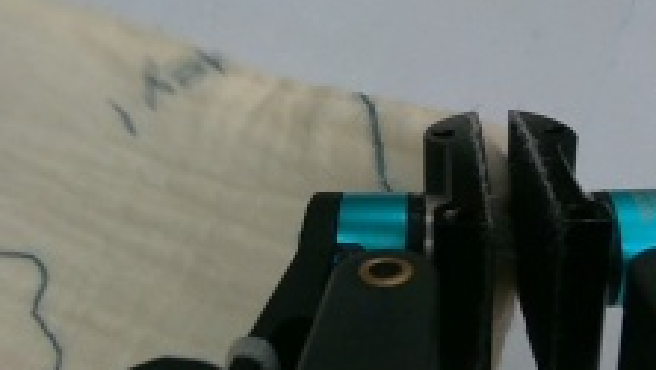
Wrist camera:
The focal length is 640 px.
i need the depth for the spot at x=172, y=190
Answer in meters.
Approximately 0.152 meters.
The spot at x=96, y=84: less than 0.2 meters from camera? Answer yes or no.
Yes.
farther from camera: the spot at x=530, y=96 than the spot at x=589, y=247? Answer yes or no.
Yes.
What depth would a depth sensor at the camera report for the spot at x=36, y=247, in meters?
Approximately 0.147 meters.
Depth of the spot at x=193, y=179 from the viewer, in meters?
Approximately 0.153 meters.
If I'm looking through this camera, how far away is the spot at x=453, y=54, in meters?
Approximately 0.169 meters.
